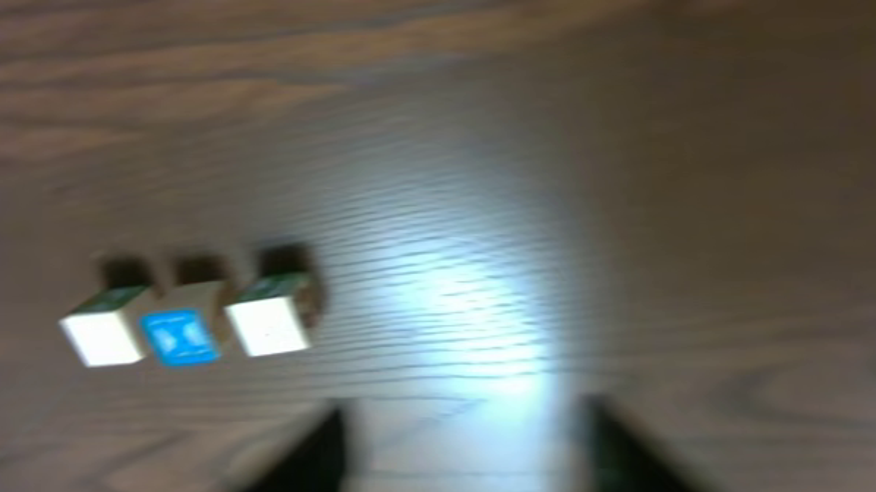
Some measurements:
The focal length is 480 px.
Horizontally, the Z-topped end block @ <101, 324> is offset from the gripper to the left.
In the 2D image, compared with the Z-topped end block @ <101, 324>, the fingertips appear lower.
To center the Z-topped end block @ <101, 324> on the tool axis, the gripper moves 18.1 cm left and 5.6 cm down.
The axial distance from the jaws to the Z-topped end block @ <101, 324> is 12.9 cm.
